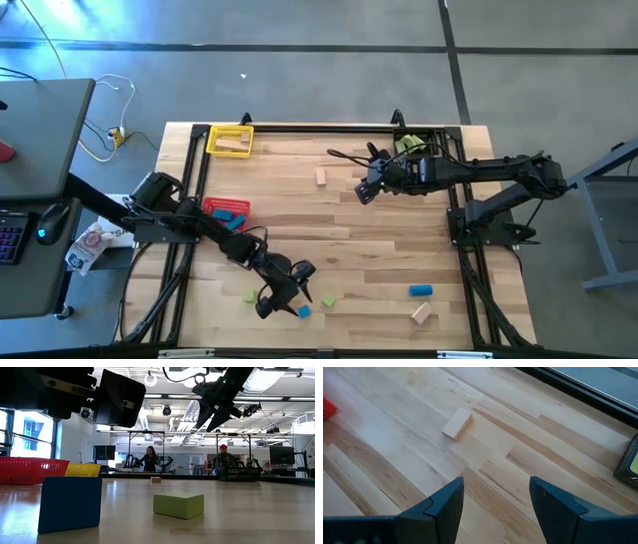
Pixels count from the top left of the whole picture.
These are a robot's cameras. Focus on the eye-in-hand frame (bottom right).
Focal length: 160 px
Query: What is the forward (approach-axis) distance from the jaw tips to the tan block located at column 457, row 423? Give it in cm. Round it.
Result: 20 cm.
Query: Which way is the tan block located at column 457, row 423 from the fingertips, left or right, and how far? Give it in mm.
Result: Left 60 mm.
